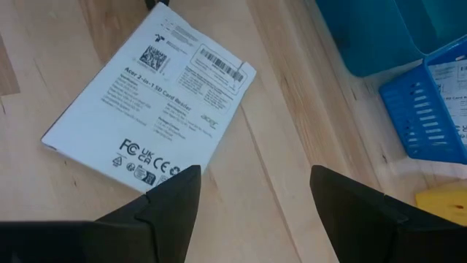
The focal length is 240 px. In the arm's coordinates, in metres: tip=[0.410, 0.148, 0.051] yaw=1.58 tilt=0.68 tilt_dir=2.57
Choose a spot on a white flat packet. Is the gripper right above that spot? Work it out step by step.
White flat packet: pixel (149, 102)
Where the gripper would land: (211, 175)
Gap right in the picture ≈ -0.046 m
Gap up in the picture ≈ 0.043 m
Picture right, in the arm's axes = (cos(yaw), sin(yaw)) = (cos(1.58), sin(1.58)) = (-0.009, 1.000)
Picture up, in the arm's axes = (-sin(yaw), cos(yaw)) = (-1.000, -0.009)
Move = gap right × picture right + gap up × picture up = -0.046 × (-0.009, 1.000) + 0.043 × (-1.000, -0.009) = (-0.043, -0.046) m
Goal = tip + move = (0.410, 0.148) + (-0.043, -0.046) = (0.367, 0.102) m
Length of the move = √((-0.043)² + (-0.046)²) = 0.063 m
Lined up (within 0.02 m)? 0.063 ≥ 0.02, so no
